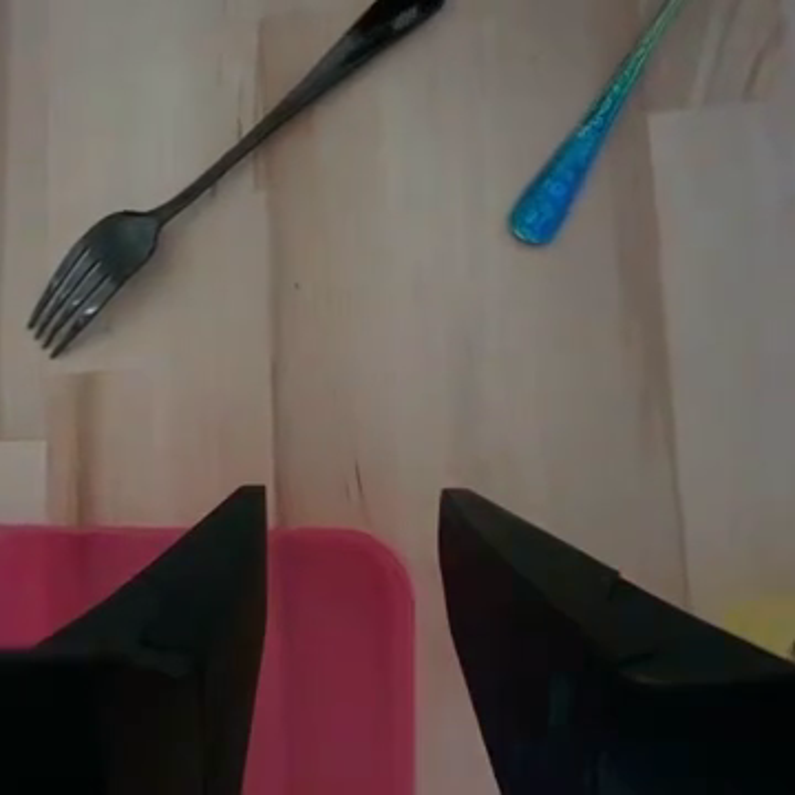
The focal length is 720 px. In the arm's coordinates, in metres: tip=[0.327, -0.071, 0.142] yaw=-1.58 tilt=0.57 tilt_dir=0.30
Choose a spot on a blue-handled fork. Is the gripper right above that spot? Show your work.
Blue-handled fork: pixel (553, 191)
Where the gripper would land: (417, 535)
Gap right in the image ≈ 0.053 m
Gap up in the image ≈ 0.120 m
Image right, in the arm's axes = (cos(yaw), sin(yaw)) = (cos(-1.58), sin(-1.58)) = (-0.009, -1.000)
Image up, in the arm's axes = (-sin(yaw), cos(yaw)) = (1.000, -0.009)
Move = gap right × image right + gap up × image up = 0.053 × (-0.009, -1.000) + 0.120 × (1.000, -0.009) = (0.120, -0.054) m
New position = tip + move = (0.327, -0.071) + (0.120, -0.054) = (0.447, -0.125) m
Length of the move = √(0.120² + (-0.054)²) = 0.132 m
Lined up (within 0.02 m)? 0.132 ≥ 0.02, so no
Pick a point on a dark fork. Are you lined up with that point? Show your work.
Dark fork: pixel (111, 252)
Where the gripper would land: (417, 535)
Gap right in the image ≈ -0.111 m
Gap up in the image ≈ 0.106 m
Image right, in the arm's axes = (cos(yaw), sin(yaw)) = (cos(-1.58), sin(-1.58)) = (-0.009, -1.000)
Image up, in the arm's axes = (-sin(yaw), cos(yaw)) = (1.000, -0.009)
Move = gap right × image right + gap up × image up = -0.111 × (-0.009, -1.000) + 0.106 × (1.000, -0.009) = (0.107, 0.110) m
New position = tip + move = (0.327, -0.071) + (0.107, 0.110) = (0.434, 0.039) m
Length of the move = √(0.107² + 0.110²) = 0.153 m
Lined up (within 0.02 m)? 0.153 ≥ 0.02, so no
